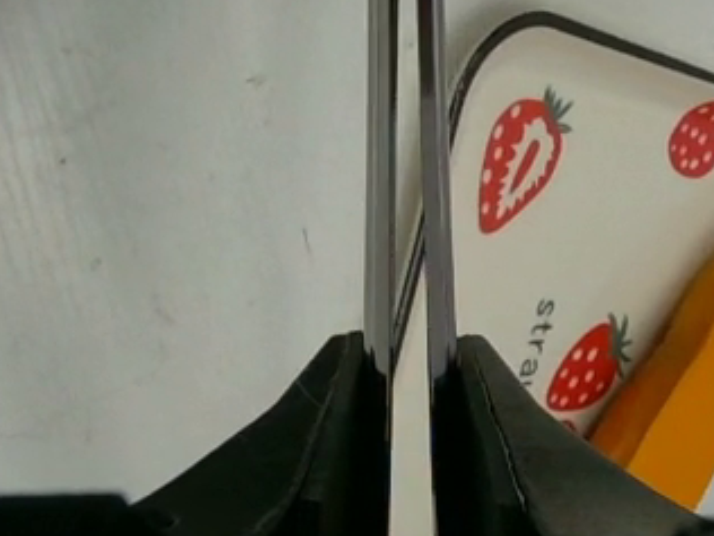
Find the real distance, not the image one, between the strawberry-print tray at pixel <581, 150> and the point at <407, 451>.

~15.5 centimeters

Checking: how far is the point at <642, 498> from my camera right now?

~8.2 centimeters

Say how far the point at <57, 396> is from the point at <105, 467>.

~3.3 centimeters

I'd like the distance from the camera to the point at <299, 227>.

~32.2 centimeters

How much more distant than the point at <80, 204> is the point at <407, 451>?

~11.5 centimeters

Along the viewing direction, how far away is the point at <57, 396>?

~28.7 centimeters

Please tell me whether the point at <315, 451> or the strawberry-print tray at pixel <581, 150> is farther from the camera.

The strawberry-print tray at pixel <581, 150>

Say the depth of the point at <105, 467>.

~30.5 centimeters

